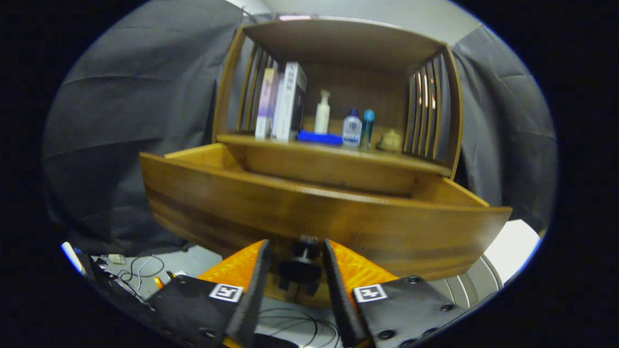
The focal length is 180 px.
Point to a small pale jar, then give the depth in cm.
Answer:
[390,140], 53.6 cm

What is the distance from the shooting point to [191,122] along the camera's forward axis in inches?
28.42

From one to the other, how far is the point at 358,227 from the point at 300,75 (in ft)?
1.706

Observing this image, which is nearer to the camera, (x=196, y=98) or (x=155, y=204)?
(x=155, y=204)

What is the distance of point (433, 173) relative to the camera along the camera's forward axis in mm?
308

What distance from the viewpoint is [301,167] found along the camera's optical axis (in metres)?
0.464

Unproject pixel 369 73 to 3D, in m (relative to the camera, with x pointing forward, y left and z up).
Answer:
(0.574, -0.243, 0.456)

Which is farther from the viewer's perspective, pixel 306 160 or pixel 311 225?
pixel 306 160

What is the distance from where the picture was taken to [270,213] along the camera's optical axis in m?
0.153

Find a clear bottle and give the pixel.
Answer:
[351, 128]

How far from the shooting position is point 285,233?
6.17 inches

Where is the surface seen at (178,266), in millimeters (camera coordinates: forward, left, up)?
(632, 698, -580)

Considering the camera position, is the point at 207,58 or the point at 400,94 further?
the point at 207,58

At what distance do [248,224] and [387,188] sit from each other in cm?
38.7

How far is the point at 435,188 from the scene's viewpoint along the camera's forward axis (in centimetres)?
30.9

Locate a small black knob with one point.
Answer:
[303, 263]

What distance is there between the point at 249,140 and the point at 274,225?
27.0 cm

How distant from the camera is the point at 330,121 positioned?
0.645m

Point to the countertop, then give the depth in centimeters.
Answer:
(329, 152), 33.1 centimeters

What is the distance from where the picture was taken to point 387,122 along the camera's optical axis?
60.9 cm

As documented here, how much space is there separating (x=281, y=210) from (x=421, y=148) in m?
0.509

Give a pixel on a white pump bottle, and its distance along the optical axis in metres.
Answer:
[322,113], 0.540 metres
